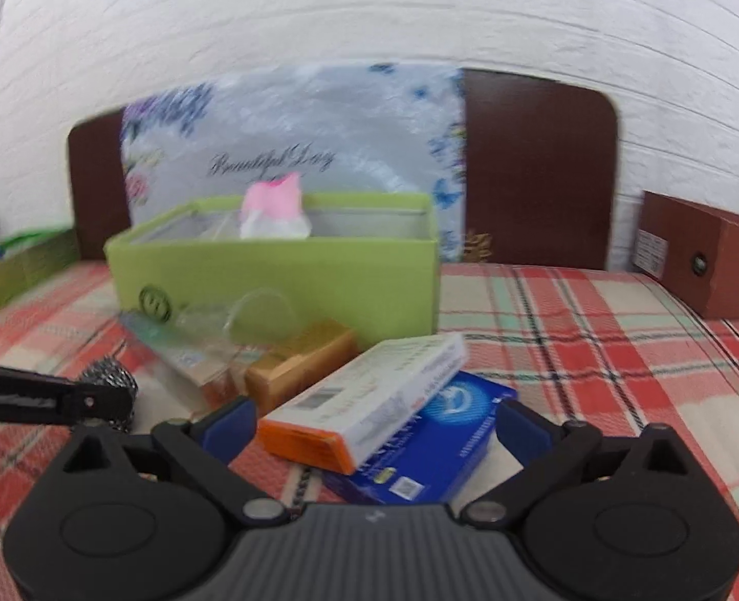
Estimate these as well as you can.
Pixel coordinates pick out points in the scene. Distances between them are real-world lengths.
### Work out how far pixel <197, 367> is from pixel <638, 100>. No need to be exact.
58 cm

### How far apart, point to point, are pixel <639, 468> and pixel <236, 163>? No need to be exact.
50 cm

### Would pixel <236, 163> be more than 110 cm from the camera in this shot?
no

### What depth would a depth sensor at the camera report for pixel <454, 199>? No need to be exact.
44 cm

